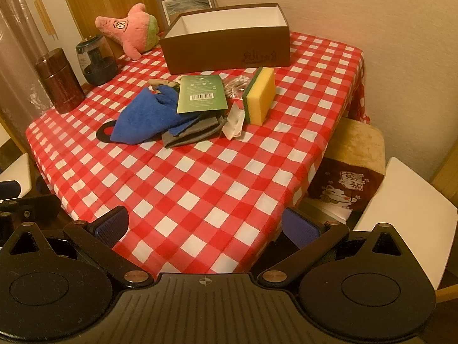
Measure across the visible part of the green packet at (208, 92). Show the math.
Real span ≈ 9.4 cm
Endpoints: (179, 94), (224, 91)
Span in the image = sqrt((224 - 179)^2 + (94 - 91)^2) = 45 px
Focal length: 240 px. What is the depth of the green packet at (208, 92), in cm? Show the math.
Depth = focal length * real span / span in the image = 240 * 9.4 / 45 = 50.1 cm
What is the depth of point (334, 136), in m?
0.639
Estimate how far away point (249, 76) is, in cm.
57.5
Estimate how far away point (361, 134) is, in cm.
61.9
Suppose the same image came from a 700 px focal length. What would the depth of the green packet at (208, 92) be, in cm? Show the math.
Depth = focal length * real span / span in the image = 700 * 9.4 / 45 = 146.2 cm
